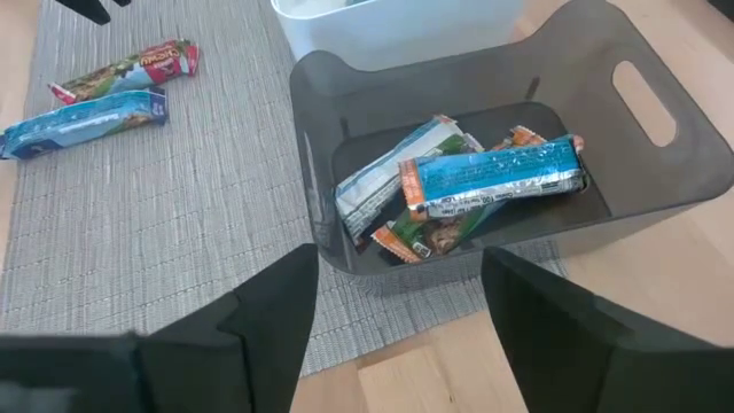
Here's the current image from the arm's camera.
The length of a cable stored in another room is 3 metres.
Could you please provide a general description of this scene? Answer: A grey plastic bin with a handle opening stands on a woven grey mat and a light wooden surface, with several wrapped bars inside it. Two more wrapped bars lie on the mat to the left, and part of a white container is visible at the top. Dark gripper fingers extend into view from the bottom of the image.
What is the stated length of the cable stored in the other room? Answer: The stated length of the cable is 3 metres.
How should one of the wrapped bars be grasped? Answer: Gently, around its middle.
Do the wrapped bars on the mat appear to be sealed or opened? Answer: The wrapped bars on the mat appear to be sealed.
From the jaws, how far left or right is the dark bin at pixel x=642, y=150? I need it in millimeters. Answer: Something like 149 mm to the right.
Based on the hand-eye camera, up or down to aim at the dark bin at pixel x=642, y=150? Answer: That's a move up.
